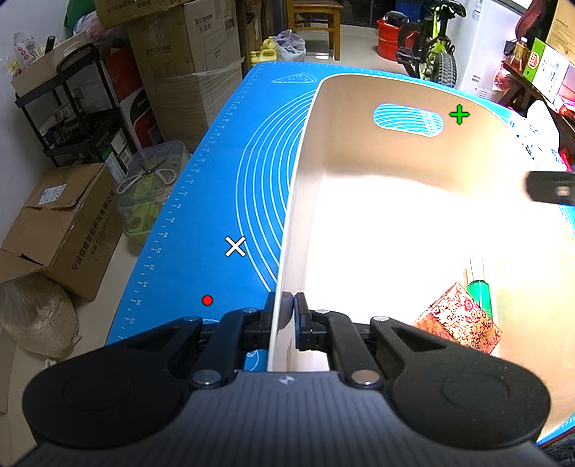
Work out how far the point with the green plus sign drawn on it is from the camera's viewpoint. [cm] approximately 22.9 centimeters
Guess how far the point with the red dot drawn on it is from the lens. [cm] approximately 22.8 centimeters
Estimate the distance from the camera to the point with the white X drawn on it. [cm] approximately 25.9 centimeters
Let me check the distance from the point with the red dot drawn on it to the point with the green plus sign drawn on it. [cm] approximately 32.0 centimeters
